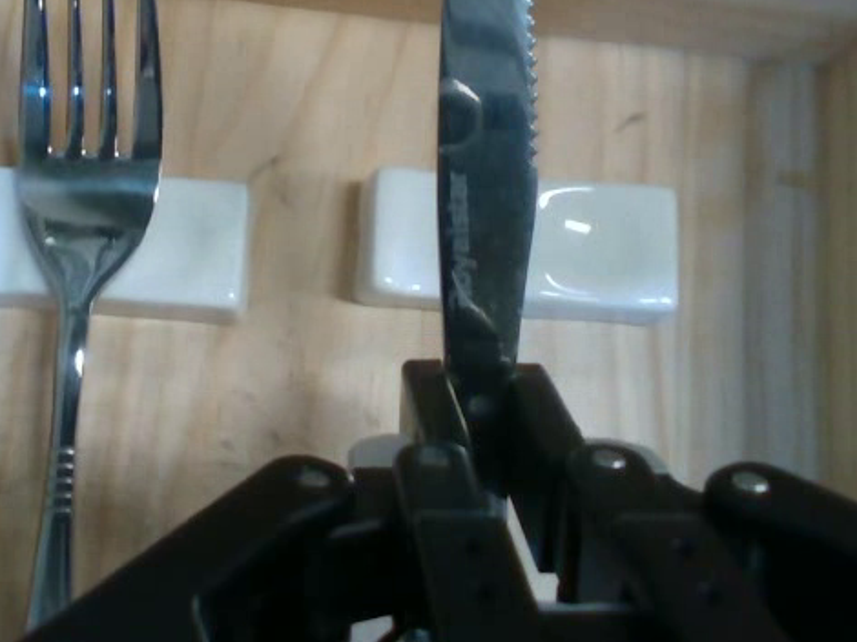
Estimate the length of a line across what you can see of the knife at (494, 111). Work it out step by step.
Real size ~ 1.4 cm
Edges: (440, 111), (533, 111)
Size in the image = 533 - 440 = 93 px
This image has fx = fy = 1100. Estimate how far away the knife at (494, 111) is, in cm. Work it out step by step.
Depth = focal length * real size / size in the image = 1100 * 1.4 / 93 = 16.6 cm
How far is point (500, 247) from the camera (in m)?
0.171
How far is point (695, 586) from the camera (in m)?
0.105
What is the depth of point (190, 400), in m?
0.263
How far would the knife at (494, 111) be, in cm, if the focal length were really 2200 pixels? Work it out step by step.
Depth = focal length * real size / size in the image = 2200 * 1.4 / 93 = 33.1 cm
